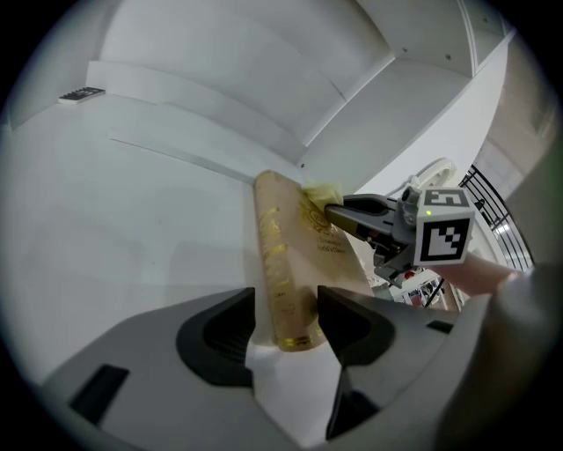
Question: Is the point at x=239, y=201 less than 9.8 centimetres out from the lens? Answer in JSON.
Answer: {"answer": false}

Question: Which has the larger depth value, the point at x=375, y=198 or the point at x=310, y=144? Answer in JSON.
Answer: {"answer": "point at x=310, y=144"}

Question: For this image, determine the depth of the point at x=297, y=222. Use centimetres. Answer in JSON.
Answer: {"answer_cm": 16}

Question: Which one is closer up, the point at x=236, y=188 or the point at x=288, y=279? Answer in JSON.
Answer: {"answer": "point at x=288, y=279"}

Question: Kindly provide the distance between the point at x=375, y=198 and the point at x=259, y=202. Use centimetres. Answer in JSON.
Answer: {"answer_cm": 18}

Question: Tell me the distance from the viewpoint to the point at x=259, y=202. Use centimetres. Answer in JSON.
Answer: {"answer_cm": 18}

